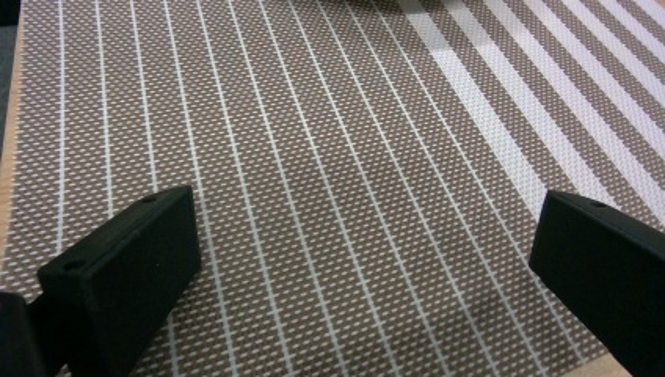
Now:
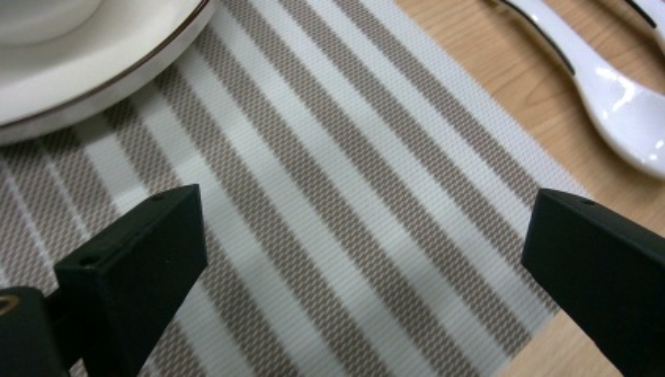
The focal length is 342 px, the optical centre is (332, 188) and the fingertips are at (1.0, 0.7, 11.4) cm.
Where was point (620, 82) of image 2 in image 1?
out of view
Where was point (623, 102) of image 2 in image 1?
out of view
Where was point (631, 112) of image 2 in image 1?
out of view
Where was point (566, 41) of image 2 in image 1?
out of view
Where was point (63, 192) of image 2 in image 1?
[393, 37]
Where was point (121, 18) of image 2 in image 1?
out of view
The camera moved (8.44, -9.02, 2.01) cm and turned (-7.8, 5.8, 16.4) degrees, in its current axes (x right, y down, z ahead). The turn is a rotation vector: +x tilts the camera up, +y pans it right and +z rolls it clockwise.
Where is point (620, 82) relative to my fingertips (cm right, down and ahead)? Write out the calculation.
In image 1: out of view, so can't triangulate
Depth by eye: about 14.6 cm
Right of the camera = (x - centre x) * depth / focal length = (620 - 332) * 14.6 / 342 = 12.3 cm
Down from the camera = (y - centre y) * depth / focal length = (82 - 188) * 14.6 / 342 = -4.5 cm
Offset = (right, down, depth) - fingertips = (12.3, -4.5, 14.6) - (1.0, 0.7, 11.4) = (11.3, -5.2, 3.2) cm
Between the fingers? no
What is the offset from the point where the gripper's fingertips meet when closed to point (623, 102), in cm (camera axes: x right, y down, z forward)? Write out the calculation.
In image 1: out of view, so can't triangulate
Depth by eye: about 14.3 cm
Right of the camera = (x - centre x) * depth / focal length = (623 - 332) * 14.3 / 342 = 12.2 cm
Down from the camera = (y - centre y) * depth / focal length = (102 - 188) * 14.3 / 342 = -3.6 cm
Offset = (right, down, depth) - fingertips = (12.2, -3.6, 14.3) - (1.0, 0.7, 11.4) = (11.2, -4.3, 2.9) cm
Between the fingers? no
